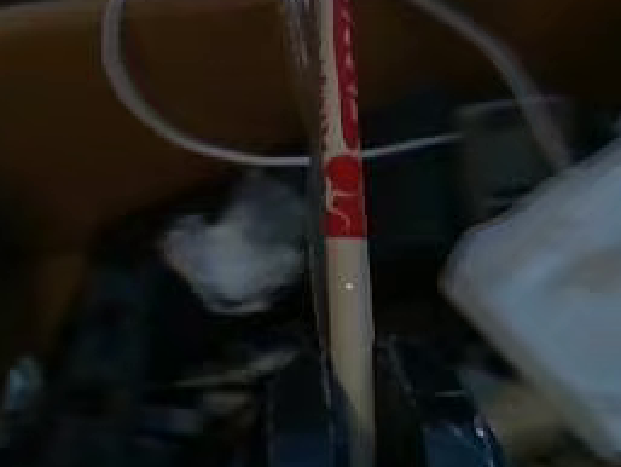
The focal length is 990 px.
Input: Depth reading at the spot at pixel (124, 68)? Give it in mm. No need to be exact.
Output: 510
Input: Distance from camera to the spot at pixel (88, 431) minus distance to the spot at pixel (305, 398): what is it? Give it in mm. No need to be exact.
Output: 314
Input: How far back from the lens is the spot at pixel (368, 422)? Give it in mm. No need to be exact.
Output: 94
Input: What is the direct line distance between the spot at pixel (530, 216) and the spot at pixel (124, 68)? Give it in mm. No need to be exact.
Output: 232
